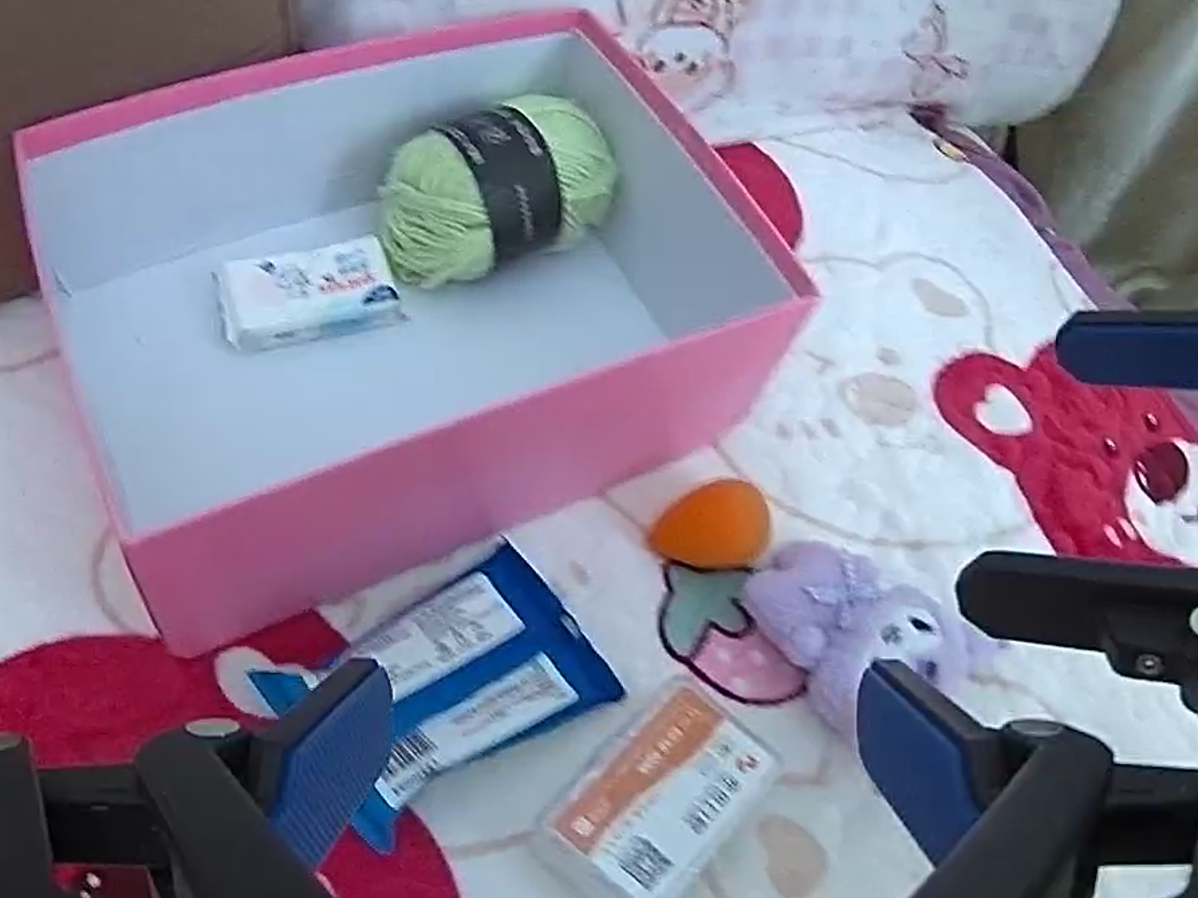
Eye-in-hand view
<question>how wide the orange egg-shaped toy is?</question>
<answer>5.3 centimeters</answer>
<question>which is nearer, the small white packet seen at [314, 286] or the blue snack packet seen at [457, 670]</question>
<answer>the blue snack packet</answer>
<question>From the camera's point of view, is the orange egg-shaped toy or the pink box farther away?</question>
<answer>the orange egg-shaped toy</answer>
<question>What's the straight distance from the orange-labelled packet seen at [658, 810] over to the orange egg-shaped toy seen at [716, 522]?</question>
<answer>13.0 centimeters</answer>
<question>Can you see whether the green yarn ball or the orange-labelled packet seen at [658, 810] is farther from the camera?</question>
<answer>the green yarn ball</answer>
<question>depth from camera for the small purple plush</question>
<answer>40.6 centimeters</answer>
